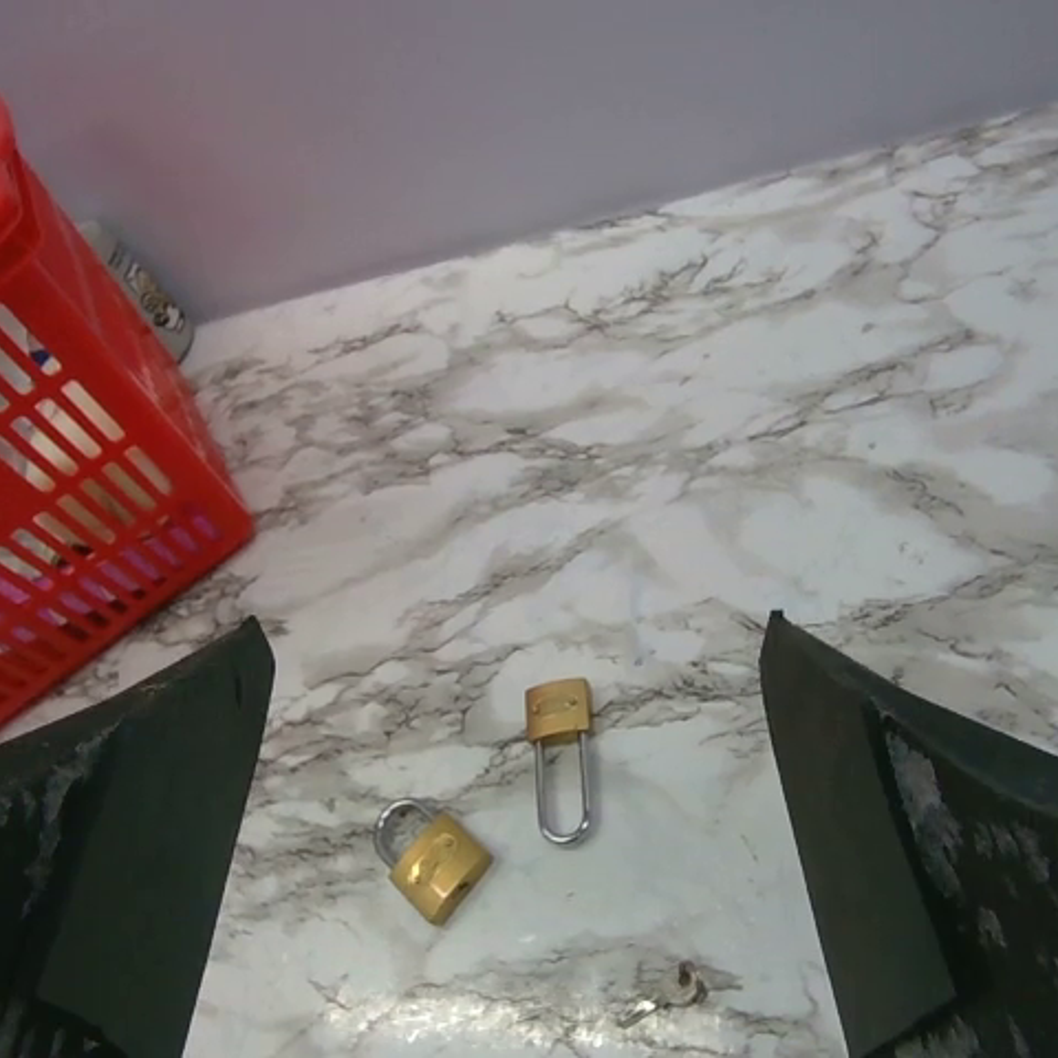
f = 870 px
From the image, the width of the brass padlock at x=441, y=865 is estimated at 3.6cm.
